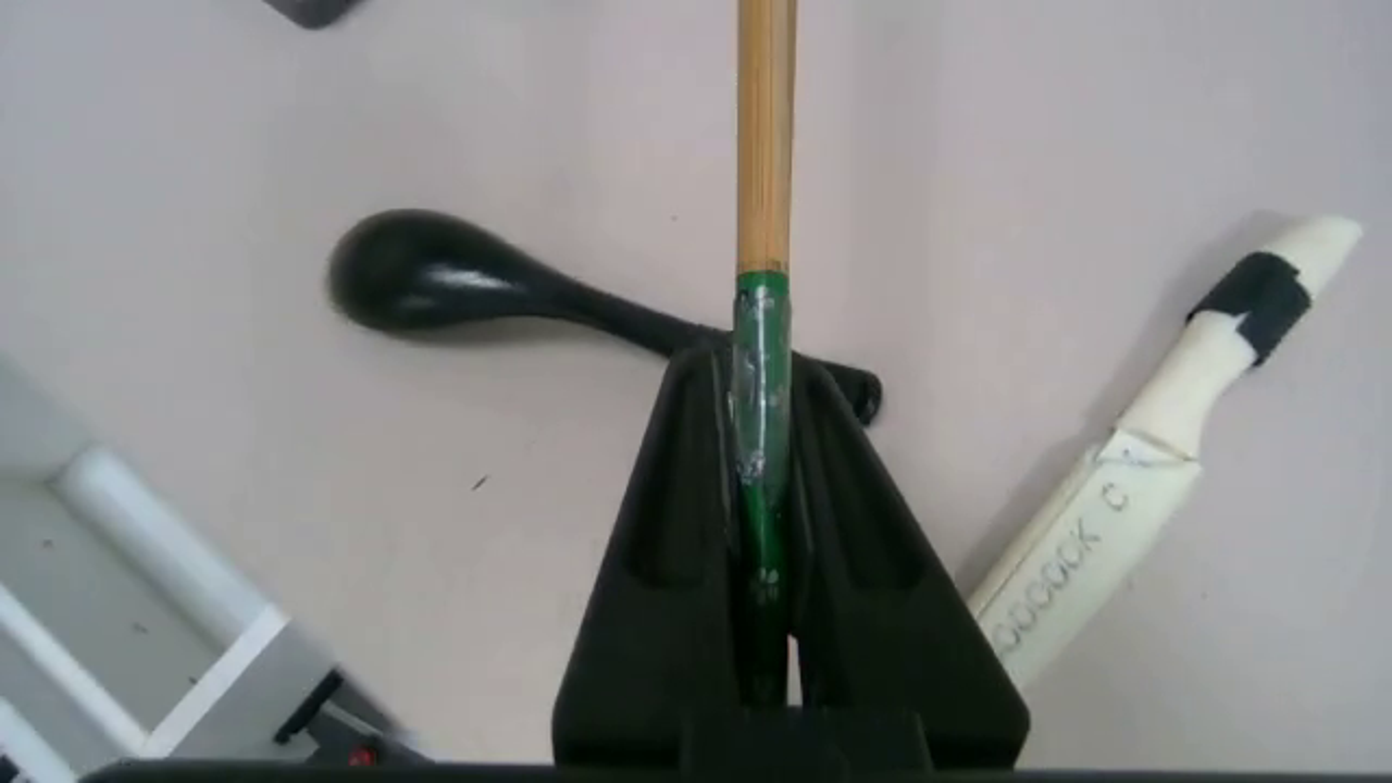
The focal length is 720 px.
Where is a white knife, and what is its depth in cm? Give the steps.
Position in the image: (1066, 564)
Edges: (1129, 410), (1200, 464)
Size in pixels = sqrt((1200 - 1129)^2 + (464 - 410)^2) = 89 px
Actual size: about 2.8 cm
Distance from the camera = focal length * actual size / size in pixels = 720 * 2.8 / 89 = 22.7 cm
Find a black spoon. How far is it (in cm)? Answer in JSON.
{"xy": [427, 275], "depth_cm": 21.3}
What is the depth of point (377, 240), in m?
0.216
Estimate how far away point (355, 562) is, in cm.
20.5
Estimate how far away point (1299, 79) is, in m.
0.301
